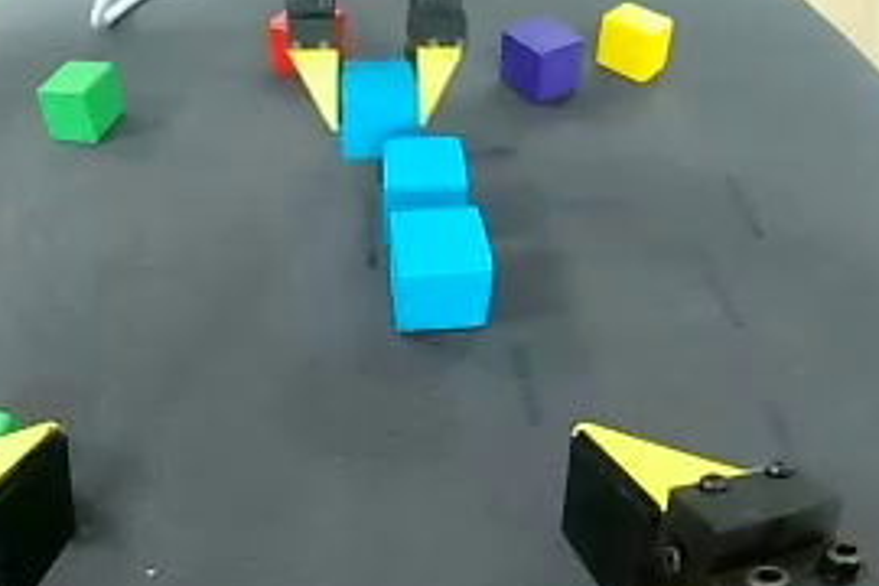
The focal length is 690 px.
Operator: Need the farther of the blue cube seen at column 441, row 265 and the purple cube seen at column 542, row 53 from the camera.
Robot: purple cube
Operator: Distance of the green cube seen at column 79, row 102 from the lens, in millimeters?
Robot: 313
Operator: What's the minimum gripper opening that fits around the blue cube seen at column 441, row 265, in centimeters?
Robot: 3.3
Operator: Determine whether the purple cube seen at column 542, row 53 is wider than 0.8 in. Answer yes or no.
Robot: Yes
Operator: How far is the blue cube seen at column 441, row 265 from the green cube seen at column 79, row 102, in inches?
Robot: 7.8
